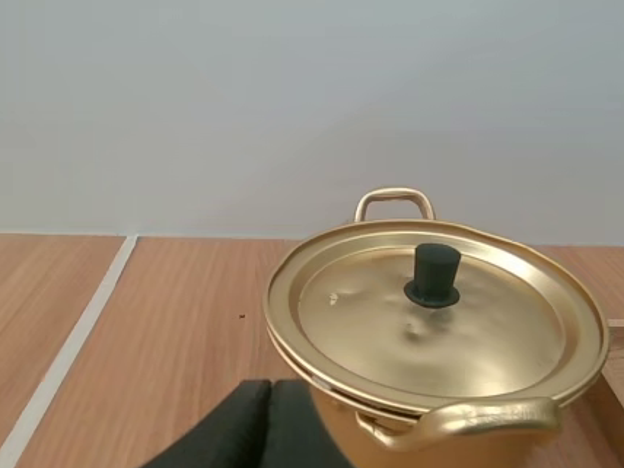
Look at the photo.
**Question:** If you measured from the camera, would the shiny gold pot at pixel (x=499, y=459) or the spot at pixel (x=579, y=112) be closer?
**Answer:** shiny gold pot at pixel (x=499, y=459)

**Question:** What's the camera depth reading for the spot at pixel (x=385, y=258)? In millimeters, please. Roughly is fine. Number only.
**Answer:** 329

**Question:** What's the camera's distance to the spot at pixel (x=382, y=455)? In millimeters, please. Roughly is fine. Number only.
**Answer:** 242

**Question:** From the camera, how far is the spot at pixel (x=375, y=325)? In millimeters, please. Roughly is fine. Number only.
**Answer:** 264

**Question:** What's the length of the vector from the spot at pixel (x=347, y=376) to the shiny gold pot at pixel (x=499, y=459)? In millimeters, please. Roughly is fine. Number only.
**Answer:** 78

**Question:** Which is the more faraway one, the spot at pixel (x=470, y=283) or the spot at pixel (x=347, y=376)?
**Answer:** spot at pixel (x=470, y=283)

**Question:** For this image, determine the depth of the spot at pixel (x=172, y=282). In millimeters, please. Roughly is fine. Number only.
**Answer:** 433

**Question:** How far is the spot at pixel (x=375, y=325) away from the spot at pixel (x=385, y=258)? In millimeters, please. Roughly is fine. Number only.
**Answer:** 72

